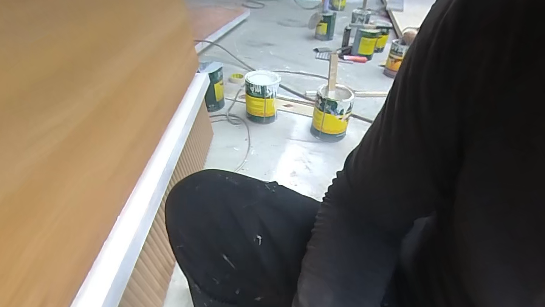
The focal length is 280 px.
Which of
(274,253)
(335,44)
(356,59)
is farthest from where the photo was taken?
(335,44)

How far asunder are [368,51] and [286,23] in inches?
31.48

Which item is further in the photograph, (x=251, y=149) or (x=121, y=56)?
(x=251, y=149)

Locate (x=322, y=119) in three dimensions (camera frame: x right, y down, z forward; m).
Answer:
(0.202, -0.137, 1.133)

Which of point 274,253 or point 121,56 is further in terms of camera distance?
point 121,56

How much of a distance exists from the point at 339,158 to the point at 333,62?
0.38 m

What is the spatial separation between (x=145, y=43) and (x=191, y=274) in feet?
2.49

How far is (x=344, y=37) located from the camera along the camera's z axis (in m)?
1.82

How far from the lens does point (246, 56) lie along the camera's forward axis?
5.946ft

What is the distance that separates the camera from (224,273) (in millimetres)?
372

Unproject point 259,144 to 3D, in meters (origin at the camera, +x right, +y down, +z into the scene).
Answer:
(-0.053, -0.037, 1.164)

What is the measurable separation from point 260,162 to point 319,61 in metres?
1.02

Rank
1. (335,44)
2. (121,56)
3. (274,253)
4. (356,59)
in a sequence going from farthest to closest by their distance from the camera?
(335,44) > (356,59) > (121,56) > (274,253)

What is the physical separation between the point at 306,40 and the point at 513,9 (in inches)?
78.03

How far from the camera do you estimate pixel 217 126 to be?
1251 millimetres

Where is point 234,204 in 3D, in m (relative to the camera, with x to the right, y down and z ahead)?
(-0.051, 0.068, 0.374)

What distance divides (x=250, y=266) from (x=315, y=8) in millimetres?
2505

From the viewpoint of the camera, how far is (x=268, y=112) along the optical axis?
127.8 centimetres

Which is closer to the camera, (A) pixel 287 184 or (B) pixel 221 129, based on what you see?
(A) pixel 287 184

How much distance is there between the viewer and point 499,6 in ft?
0.54

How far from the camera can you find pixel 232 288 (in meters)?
0.38

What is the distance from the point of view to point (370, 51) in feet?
5.82

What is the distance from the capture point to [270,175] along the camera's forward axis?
104.6 centimetres
